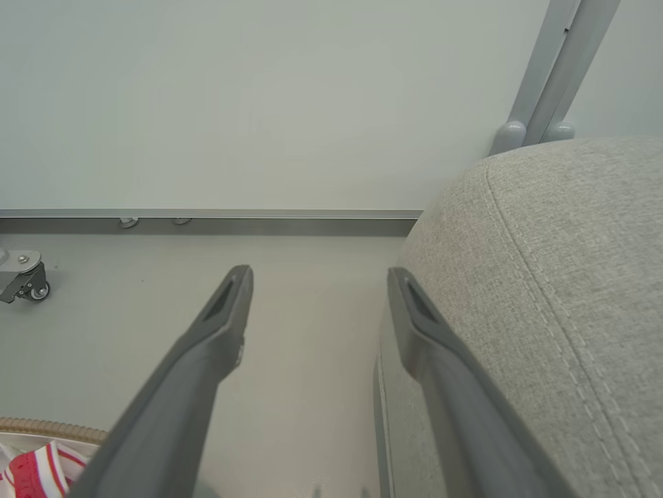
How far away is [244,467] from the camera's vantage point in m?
0.374

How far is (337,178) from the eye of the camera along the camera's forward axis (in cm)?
53.6

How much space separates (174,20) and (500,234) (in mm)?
422

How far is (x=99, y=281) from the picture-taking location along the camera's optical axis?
555 millimetres

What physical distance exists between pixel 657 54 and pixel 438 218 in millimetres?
422

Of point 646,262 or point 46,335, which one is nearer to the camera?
point 646,262

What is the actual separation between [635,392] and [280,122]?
0.452 m

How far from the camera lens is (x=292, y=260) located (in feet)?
1.958

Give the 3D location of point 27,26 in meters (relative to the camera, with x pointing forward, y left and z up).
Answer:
(0.370, 0.370, 0.273)

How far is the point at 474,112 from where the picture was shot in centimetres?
46.7

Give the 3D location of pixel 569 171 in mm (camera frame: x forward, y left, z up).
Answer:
(202, -137, 44)

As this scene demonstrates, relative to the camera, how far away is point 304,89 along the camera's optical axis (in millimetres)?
439

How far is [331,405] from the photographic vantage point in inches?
16.76

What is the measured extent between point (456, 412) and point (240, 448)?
402 millimetres

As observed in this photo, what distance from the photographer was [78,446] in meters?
0.264

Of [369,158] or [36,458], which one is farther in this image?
[369,158]

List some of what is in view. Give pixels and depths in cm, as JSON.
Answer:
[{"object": "small castor", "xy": [32, 287], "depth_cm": 49.8}, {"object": "grey upright post", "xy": [556, 69], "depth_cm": 43.3}, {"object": "grey skirting strip", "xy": [210, 214], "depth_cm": 58.4}, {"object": "plain pale wall", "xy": [245, 104], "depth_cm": 44.9}]

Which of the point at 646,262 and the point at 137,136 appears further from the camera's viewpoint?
the point at 137,136
